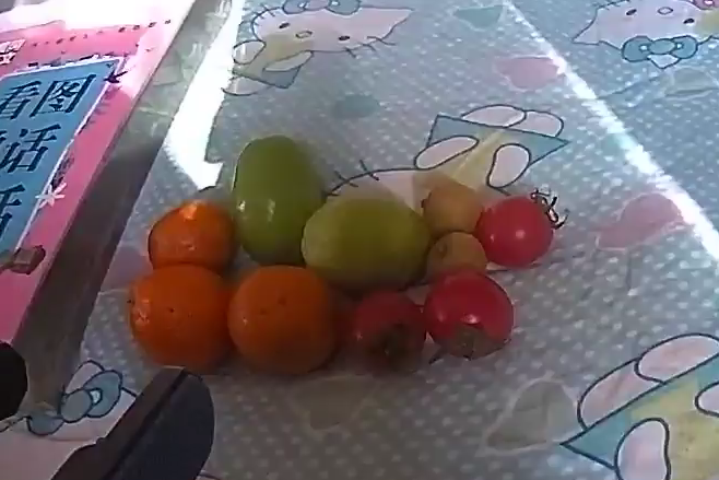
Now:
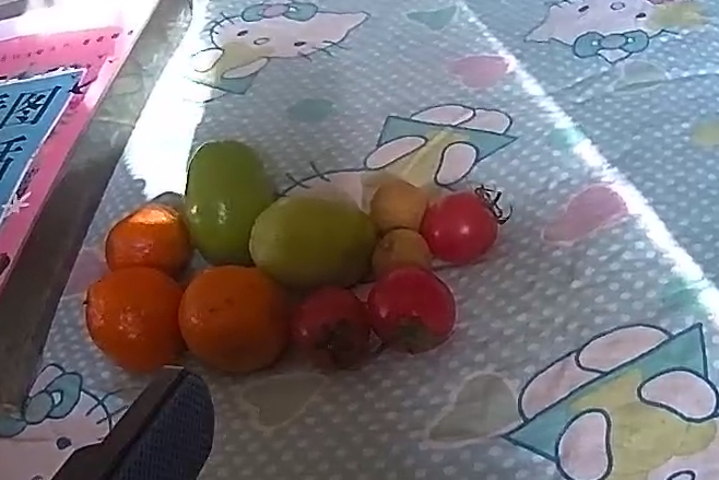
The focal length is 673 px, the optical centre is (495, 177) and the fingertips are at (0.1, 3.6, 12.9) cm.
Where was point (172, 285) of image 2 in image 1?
[219, 284]
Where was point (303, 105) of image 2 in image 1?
[347, 101]
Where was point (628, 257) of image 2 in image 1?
[684, 266]
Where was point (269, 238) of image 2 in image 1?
[322, 239]
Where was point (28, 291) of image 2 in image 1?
[66, 287]
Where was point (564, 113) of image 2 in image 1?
[616, 117]
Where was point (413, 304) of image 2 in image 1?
[471, 309]
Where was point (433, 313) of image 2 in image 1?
[491, 318]
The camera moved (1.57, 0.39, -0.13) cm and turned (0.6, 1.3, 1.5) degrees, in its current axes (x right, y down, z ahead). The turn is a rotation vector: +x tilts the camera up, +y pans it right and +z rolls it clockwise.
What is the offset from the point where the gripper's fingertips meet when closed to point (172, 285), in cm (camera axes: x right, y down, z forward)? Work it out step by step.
In image 1: (219, 284)
Lens distortion: too large to triangulate
Estimated depth ≈ 23.0 cm
Right of the camera ≈ -12.2 cm
Down from the camera ≈ 4.1 cm
Offset = (right, down, depth) - fingertips = (-12.2, 4.1, 23.0) - (0.1, 3.6, 12.9) = (-12.3, 0.5, 10.1) cm
If I closed now, would that point be between the fingertips? no
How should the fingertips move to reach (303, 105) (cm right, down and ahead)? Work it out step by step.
In image 1: (347, 101)
Lens distortion: too large to triangulate
Estimated depth ≈ 33.2 cm
Right of the camera ≈ -9.8 cm
Down from the camera ≈ -3.7 cm
Offset = (right, down, depth) - fingertips = (-9.8, -3.7, 33.2) - (0.1, 3.6, 12.9) = (-9.9, -7.3, 20.3) cm
If I closed now, would that point be between the fingertips? no
